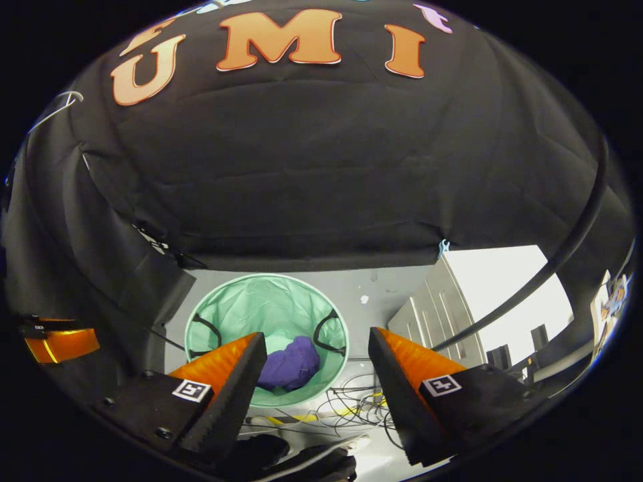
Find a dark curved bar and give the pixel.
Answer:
(551, 261)

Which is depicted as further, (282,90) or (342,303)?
(342,303)

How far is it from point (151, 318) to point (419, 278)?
164.0cm

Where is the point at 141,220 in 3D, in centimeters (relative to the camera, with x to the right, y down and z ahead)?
(-83.6, -11.7, 73.3)

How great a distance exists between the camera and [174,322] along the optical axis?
3.127 ft

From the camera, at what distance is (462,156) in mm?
739

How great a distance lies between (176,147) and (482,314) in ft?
3.55

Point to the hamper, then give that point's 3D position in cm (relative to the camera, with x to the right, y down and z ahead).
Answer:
(229, 294), at (-28.1, 18.7, 59.3)

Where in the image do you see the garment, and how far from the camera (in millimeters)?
[291,363], 691 millimeters

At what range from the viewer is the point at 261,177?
72.3 cm

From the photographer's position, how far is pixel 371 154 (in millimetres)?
725

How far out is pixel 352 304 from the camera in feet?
3.78

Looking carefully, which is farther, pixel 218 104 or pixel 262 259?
pixel 262 259

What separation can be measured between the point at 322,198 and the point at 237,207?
34.6 centimetres

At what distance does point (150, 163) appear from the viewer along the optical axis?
0.56 meters

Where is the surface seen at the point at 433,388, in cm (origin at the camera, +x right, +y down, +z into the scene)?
(5.0, 7.2, 6.1)

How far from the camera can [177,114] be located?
45.6 centimetres

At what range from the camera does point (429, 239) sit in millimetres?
1143

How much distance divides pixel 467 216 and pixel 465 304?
2.701 feet

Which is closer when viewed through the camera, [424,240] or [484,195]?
[484,195]
